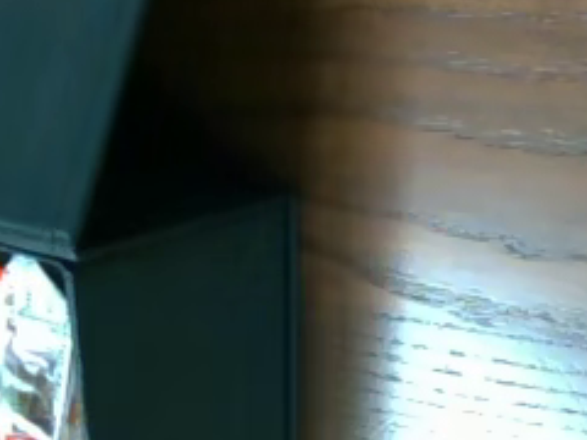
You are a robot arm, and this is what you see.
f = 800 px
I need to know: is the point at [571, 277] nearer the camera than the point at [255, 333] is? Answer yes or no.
Yes
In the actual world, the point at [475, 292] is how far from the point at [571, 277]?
~26 millimeters
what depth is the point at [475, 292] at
~202 millimeters
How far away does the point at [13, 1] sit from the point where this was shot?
~187 millimeters
